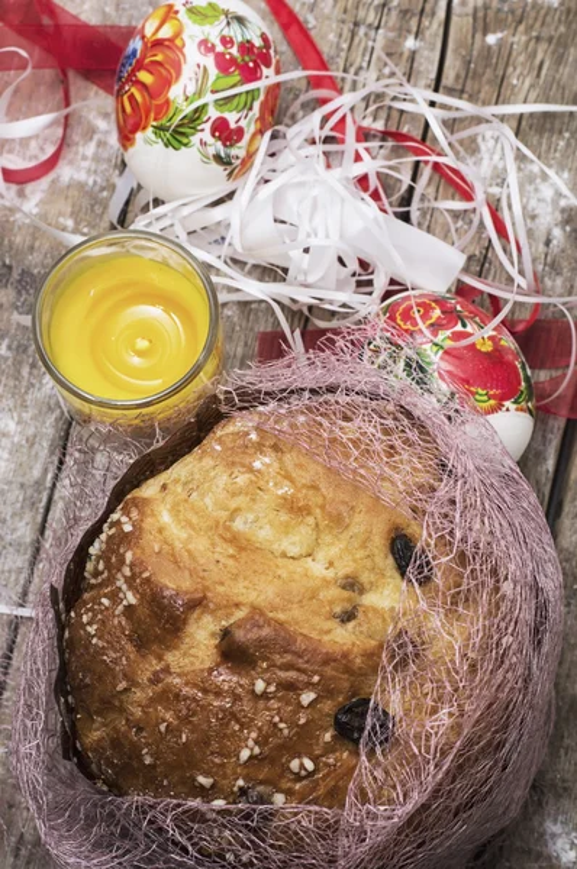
Work out how far the glass rim is from the camera's viewpoint. Answer in mm. A rough figure will do. Answer in JSON.

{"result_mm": 489}

Camera distance of the yellow liquid in glass (mm)? A rough figure will do. Answer in JSON.

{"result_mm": 512}

Of the two, the point at x=45, y=216 and the point at x=157, y=600, which is closest to the camera? Answer in JSON.

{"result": "point at x=157, y=600"}

The white egg at x=468, y=362 is how far from the camera (mm)? A rough figure will do. Answer in JSON.

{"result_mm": 498}

I want to know how far the point at x=328, y=372 is from the camera. Answer in mm. A rough figure will do. Answer in JSON.

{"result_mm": 472}

What distance is there between the white egg at x=468, y=362 and the yellow liquid in glass at x=128, y=326 (mm)? A rough figure will do. Answer in JSON.

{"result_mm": 103}

